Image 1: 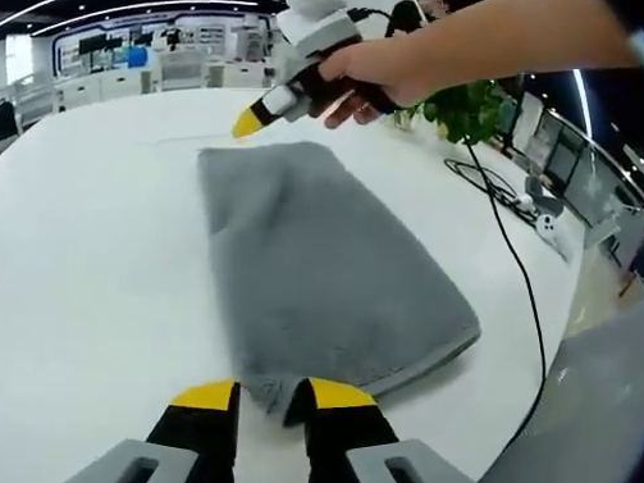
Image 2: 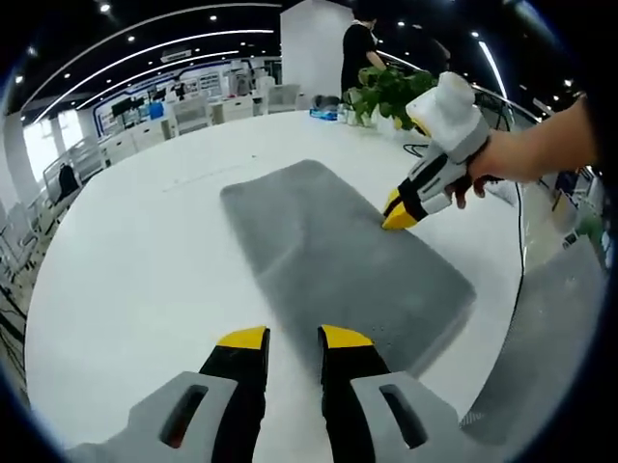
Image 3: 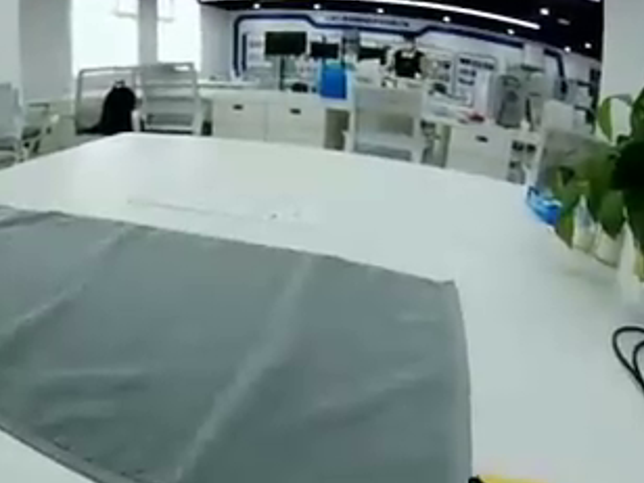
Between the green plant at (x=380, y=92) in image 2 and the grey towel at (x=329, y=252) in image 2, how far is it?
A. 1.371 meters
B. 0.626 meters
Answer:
B
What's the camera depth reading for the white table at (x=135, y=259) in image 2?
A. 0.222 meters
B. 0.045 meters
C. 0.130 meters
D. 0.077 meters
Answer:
A
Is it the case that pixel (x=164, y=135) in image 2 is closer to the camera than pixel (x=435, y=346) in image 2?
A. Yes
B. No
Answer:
B
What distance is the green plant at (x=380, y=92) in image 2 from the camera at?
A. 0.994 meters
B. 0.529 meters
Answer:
B
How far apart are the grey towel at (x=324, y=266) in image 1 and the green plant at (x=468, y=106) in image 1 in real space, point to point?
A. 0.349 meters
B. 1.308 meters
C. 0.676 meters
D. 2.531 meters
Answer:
C
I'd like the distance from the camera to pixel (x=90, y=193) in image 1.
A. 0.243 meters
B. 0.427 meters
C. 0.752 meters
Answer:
A
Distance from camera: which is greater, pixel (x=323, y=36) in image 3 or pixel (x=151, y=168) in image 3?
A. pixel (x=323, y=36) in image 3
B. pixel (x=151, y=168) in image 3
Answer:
A
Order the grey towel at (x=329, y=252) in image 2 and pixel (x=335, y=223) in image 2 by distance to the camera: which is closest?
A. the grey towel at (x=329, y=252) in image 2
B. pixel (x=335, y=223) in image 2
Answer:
A
